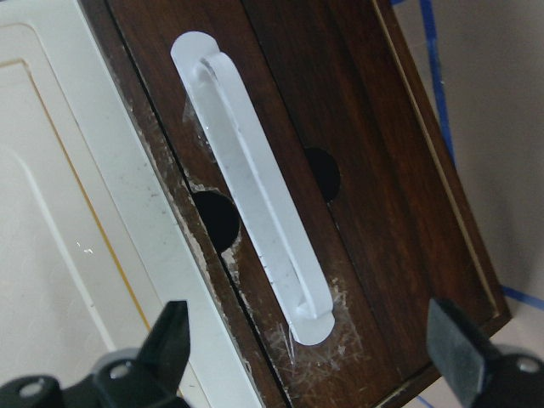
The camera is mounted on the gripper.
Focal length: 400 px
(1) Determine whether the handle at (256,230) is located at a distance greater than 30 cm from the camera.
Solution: nope
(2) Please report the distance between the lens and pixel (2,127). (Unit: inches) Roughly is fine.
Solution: Depth: 8 in.
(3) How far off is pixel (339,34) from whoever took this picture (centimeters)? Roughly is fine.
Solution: Estimated at 28 cm.
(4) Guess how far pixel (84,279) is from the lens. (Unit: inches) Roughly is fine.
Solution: That's 9 in.
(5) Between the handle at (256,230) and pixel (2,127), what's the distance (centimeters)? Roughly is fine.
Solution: Just about 15 cm.
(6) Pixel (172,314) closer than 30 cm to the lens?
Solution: yep
